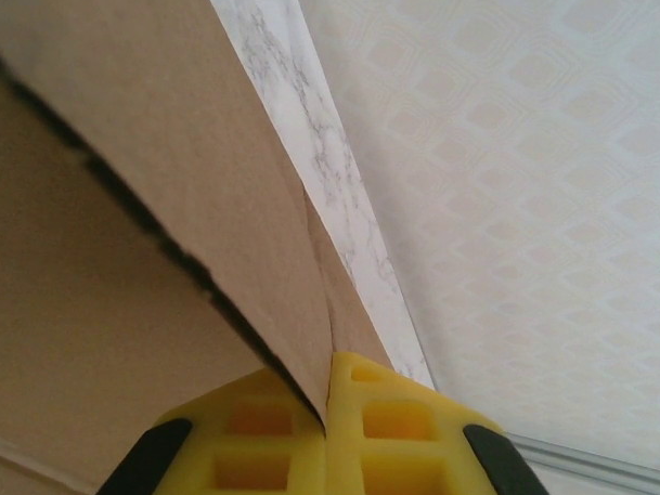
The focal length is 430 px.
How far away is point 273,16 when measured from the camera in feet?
0.979

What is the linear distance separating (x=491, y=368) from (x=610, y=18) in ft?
1.581

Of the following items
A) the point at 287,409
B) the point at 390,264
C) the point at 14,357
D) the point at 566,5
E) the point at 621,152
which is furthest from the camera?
the point at 390,264

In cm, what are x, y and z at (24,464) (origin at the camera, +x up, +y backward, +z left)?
(-9.5, -18.3, 13.4)

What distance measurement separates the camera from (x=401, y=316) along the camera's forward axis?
1.726ft

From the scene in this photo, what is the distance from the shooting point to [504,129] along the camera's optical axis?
0.344 m

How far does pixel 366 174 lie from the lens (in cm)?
43.1

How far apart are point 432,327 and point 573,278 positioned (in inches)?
8.49

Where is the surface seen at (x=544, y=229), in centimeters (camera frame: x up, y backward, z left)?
(1.7, -40.0, -20.2)

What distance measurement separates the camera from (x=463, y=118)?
352 millimetres

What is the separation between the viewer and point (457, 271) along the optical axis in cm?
49.6

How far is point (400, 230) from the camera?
0.482 metres

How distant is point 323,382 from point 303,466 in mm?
20

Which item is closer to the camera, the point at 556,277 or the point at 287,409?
the point at 287,409

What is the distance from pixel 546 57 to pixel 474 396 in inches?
22.25

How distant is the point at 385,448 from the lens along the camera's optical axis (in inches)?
2.32

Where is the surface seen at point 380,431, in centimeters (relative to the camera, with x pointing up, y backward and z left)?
(-3.2, -7.3, -0.9)

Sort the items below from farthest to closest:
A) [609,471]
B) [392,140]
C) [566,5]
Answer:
[609,471] > [392,140] > [566,5]

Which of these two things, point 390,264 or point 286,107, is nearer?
point 286,107

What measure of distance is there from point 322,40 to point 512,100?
0.159 metres

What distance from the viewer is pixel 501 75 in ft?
1.032

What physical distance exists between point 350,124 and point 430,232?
15.1 centimetres

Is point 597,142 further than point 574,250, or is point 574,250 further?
point 574,250
